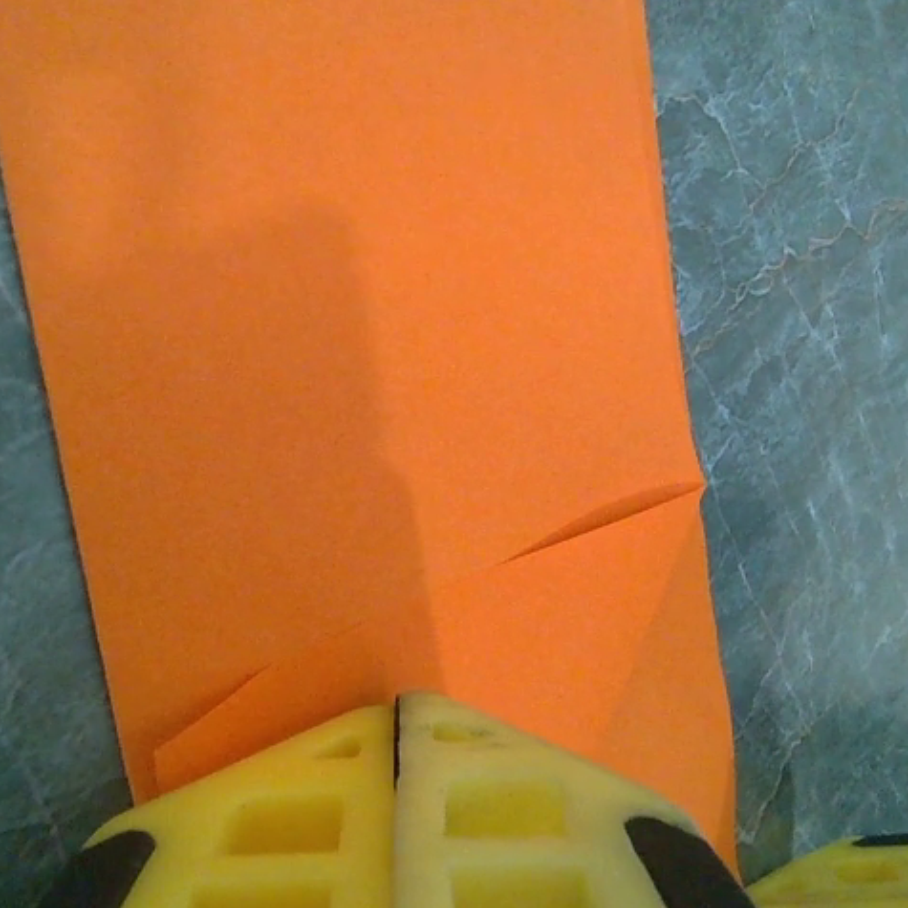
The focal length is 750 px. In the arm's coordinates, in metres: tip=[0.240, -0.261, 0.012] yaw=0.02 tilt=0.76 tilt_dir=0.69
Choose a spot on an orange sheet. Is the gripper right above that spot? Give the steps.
Orange sheet: pixel (343, 245)
Going straight down, the gripper lands at: (396, 730)
Gap right in the image: about -0.007 m
Gap up in the image: about 0.061 m
Image right, in the arm's axes = (cos(yaw), sin(yaw)) = (cos(0.02), sin(0.02)) = (1.000, 0.020)
Image up, in the arm's axes = (-sin(yaw), cos(yaw)) = (-0.020, 1.000)
Move = gap right * image right + gap up * image up = -0.007 * (1.000, 0.020) + 0.061 * (-0.020, 1.000) = (-0.008, 0.061) m
New position = tip + move = (0.240, -0.261) + (-0.008, 0.061) = (0.232, -0.200) m
Length of the move = sqrt((-0.008)^2 + 0.061^2) = 0.062 m
Lined up (within 0.02 m)? 0.062 >= 0.02, so no
